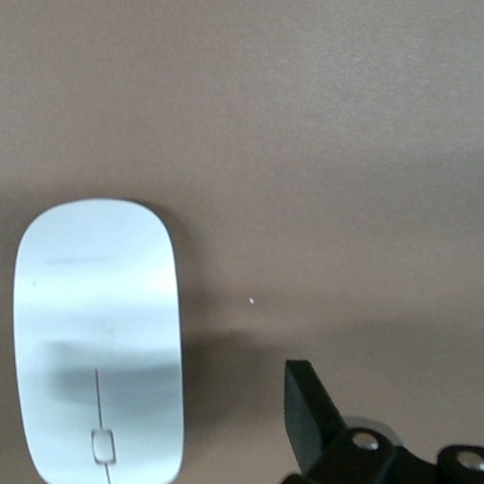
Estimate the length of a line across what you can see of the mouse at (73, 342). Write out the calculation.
True span ≈ 5.8 cm
Endpoints: (14, 345), (179, 339)
Apparent span = sqrt((179 - 14)^2 + (345 - 339)^2) = 165 px
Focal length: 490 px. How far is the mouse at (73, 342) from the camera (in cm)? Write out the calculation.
Depth = focal length * true span / apparent span = 490 * 5.8 / 165 = 17.2 cm
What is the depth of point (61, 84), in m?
0.180
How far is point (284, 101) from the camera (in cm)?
17.8
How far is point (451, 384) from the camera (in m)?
0.186
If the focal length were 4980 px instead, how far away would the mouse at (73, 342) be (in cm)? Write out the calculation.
Depth = focal length * true span / apparent span = 4980 * 5.8 / 165 = 175.1 cm
